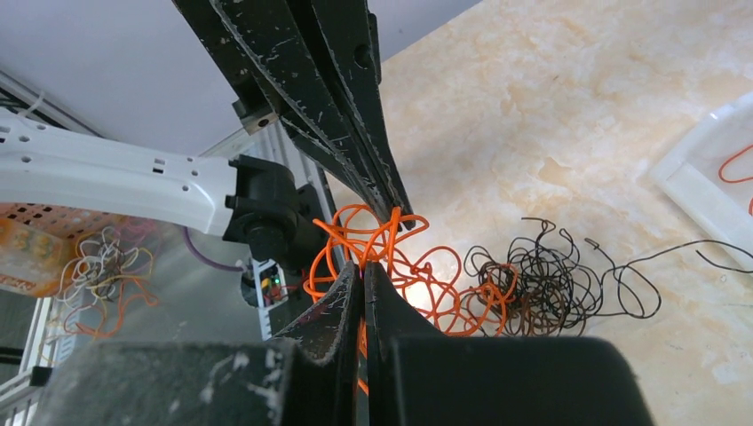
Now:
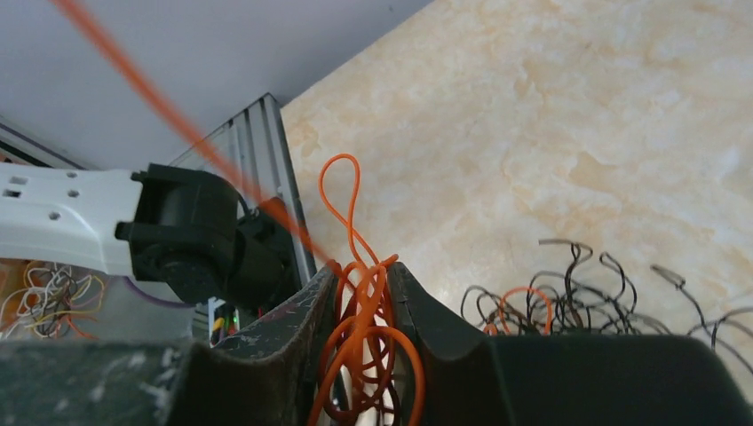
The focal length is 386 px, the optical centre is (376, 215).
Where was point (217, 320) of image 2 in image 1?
[263, 281]
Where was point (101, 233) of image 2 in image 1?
[216, 202]
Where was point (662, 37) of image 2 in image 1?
[607, 76]
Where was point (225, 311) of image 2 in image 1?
[269, 274]
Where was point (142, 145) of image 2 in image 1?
[182, 137]
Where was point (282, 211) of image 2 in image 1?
[314, 195]
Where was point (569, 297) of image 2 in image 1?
[536, 255]
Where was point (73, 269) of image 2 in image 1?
[119, 242]
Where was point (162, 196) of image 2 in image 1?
[248, 178]
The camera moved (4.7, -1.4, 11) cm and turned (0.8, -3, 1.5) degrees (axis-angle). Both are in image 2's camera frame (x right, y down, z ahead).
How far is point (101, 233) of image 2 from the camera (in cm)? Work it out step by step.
Match in image 1: (216, 202)
Lens distortion: small
Without the rotation = (216, 202) rotated by (-0.8, 3, -1.5) degrees = (239, 211)
Parallax in x = 239 − 101 = 138 px
Pixels from centre = 239 − 376 = -137 px
Depth = (focal length × move right − pixels from centre × move ahead) ÷ parallax = (386 × 4.7 − (-137) × 11) ÷ 138 = (1814.2 − (-1507)) ÷ 138 = 3321.2 ÷ 138 = 24.1 cm
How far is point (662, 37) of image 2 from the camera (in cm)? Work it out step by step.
Match in image 1: (607, 76)
Lens distortion: small
Without the rotation = (607, 76) rotated by (-0.8, 3, -1.5) degrees = (630, 71)
Parallax in y = 71 − 37 = 34 px
Pixels from centre = 71 − 215 = -144 px
Depth = (focal length × move down − pixels from centre × move ahead) ÷ parallax = (386 × (-1.4) − (-144) × 11) ÷ 34 = (-540.4 − (-1584)) ÷ 34 = 1043.6 ÷ 34 = 30.7 cm
